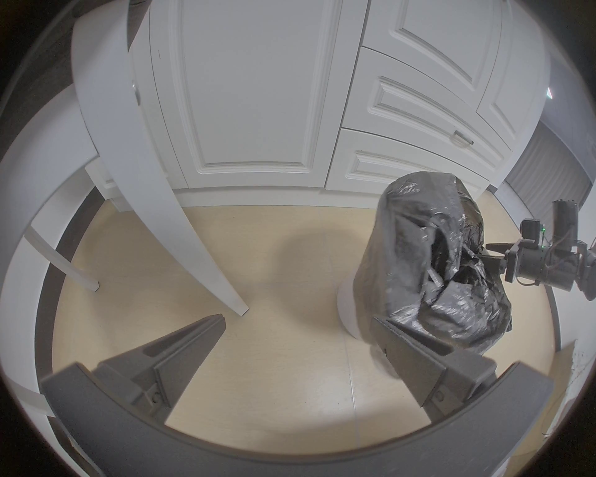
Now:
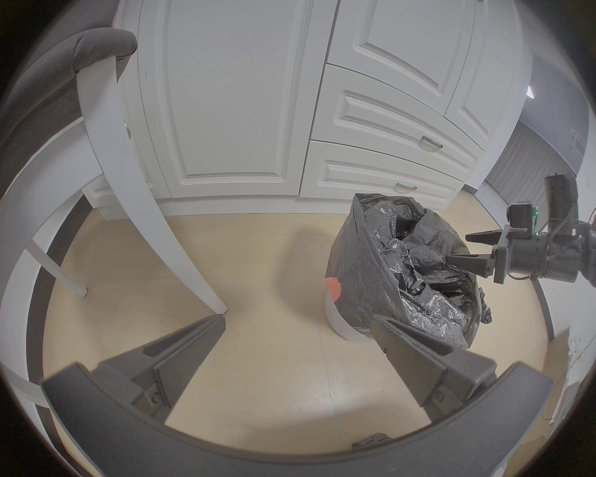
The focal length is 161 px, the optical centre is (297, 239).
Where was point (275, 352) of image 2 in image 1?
[297, 354]
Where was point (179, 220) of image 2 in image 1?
[197, 211]
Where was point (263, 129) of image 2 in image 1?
[290, 115]
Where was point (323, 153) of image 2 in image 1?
[354, 143]
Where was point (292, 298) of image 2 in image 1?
[316, 297]
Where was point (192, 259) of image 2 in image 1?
[210, 253]
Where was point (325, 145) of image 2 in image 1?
[356, 134]
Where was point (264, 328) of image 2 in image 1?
[287, 329]
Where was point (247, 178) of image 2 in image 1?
[270, 167]
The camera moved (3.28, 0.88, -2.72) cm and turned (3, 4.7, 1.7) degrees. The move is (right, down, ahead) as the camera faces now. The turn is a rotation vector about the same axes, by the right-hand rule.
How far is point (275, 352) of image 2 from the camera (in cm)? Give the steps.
Same point in image 1: (297, 354)
Lens distortion: too large to triangulate
Depth by eye ≈ 29.7 cm
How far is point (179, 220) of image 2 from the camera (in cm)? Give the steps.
Same point in image 1: (197, 211)
Lens distortion: too large to triangulate
Depth by eye ≈ 47.3 cm
